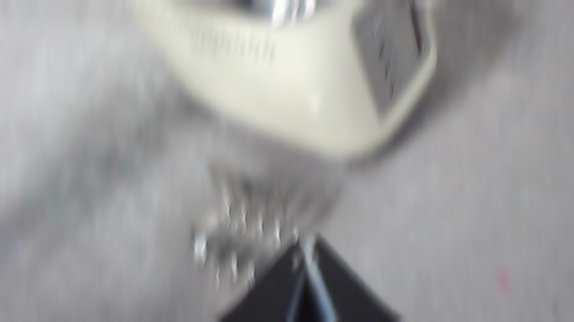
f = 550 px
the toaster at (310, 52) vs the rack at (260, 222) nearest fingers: The toaster.
